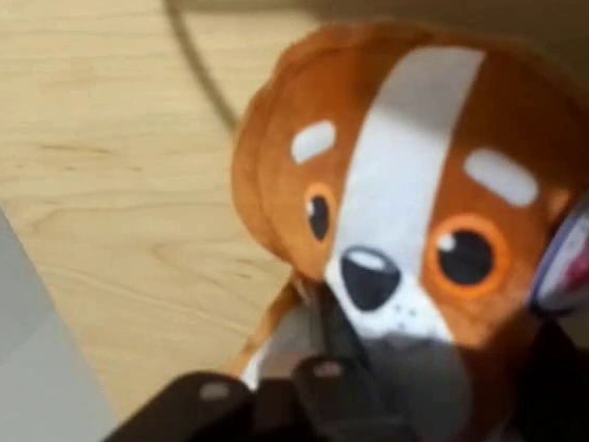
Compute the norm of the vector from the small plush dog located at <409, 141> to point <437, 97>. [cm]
Approximately 0.9 cm
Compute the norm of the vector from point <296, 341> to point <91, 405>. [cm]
Approximately 109.7 cm
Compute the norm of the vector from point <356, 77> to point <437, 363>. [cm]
Approximately 5.3 cm
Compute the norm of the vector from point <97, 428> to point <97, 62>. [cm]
Approximately 97.3 cm
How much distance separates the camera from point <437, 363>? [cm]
Approximately 13.8 cm
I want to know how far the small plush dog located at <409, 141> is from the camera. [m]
Approximately 0.130 m
